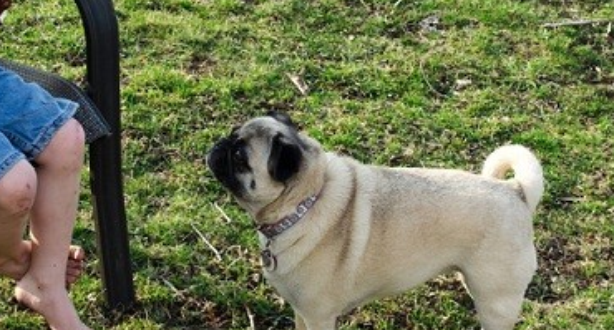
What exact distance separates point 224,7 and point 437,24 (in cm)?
104

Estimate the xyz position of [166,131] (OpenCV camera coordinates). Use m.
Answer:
(-0.57, -0.14, 4.74)

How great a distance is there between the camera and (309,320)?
345cm

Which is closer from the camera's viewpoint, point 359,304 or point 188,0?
point 359,304

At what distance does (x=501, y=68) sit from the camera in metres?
5.35

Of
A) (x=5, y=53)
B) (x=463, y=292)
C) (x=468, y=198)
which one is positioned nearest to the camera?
(x=468, y=198)

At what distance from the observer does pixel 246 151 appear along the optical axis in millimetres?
3344

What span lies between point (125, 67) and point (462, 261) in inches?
88.2

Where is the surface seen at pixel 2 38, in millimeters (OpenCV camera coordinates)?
(-1394, -576, 5250)

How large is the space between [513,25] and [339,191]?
2.55 m

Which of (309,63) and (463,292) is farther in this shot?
(309,63)

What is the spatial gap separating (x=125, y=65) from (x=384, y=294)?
83.0 inches

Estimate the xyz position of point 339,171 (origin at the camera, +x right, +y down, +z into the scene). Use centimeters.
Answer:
(10, 2, 348)

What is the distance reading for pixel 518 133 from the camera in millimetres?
4886

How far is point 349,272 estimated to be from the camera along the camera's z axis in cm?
341

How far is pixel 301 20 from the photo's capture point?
18.4ft

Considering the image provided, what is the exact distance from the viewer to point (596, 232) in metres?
4.36

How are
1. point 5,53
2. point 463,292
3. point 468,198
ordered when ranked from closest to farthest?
point 468,198, point 463,292, point 5,53

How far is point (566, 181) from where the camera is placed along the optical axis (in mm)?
4614

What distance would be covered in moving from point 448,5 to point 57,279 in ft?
9.95

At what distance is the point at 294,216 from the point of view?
3.39 metres

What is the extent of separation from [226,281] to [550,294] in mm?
1112
